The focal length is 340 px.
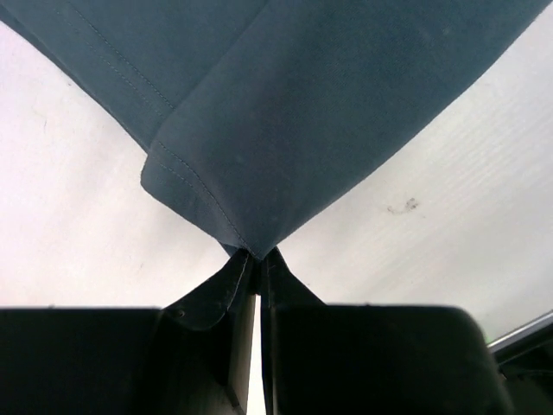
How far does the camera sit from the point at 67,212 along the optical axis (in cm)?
21.1

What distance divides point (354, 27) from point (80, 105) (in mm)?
139

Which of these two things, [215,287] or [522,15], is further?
[522,15]

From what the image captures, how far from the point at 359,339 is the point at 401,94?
14.2 cm

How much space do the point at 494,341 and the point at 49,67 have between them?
0.204 meters

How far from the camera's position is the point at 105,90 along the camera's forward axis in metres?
0.166

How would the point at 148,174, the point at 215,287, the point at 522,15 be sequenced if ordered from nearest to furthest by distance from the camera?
the point at 215,287 → the point at 522,15 → the point at 148,174

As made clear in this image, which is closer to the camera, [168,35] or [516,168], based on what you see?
[168,35]

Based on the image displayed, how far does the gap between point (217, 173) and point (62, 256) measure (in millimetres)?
141

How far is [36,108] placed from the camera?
0.176 meters

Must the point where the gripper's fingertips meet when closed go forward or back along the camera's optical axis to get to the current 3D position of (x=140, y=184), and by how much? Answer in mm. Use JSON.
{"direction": "forward", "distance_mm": 46}

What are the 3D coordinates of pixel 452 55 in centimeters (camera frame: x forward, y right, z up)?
(13.9, 7.5, 6.6)

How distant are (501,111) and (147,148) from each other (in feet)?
0.584

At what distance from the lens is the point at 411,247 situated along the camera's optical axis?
0.206 meters

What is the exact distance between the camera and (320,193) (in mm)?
171

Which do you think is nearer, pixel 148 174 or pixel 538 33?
pixel 538 33

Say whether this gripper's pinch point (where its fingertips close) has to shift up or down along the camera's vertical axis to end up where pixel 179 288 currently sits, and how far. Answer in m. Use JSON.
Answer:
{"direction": "down", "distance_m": 0.037}

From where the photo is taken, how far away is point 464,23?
132mm

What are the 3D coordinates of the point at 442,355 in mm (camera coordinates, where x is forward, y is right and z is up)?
(31, 16, -13)

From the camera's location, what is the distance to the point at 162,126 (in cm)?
17.2

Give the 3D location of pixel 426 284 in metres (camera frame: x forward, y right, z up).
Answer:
(0.221, 0.101, -0.047)

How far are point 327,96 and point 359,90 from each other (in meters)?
0.014

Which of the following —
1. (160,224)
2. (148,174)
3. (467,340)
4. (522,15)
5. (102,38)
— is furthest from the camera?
(160,224)

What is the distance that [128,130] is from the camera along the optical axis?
0.577 ft

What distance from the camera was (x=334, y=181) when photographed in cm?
17.0

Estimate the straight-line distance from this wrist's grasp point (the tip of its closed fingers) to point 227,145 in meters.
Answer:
0.056

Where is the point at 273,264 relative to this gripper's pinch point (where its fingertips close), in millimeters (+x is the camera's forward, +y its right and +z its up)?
(-32, 6, -1)
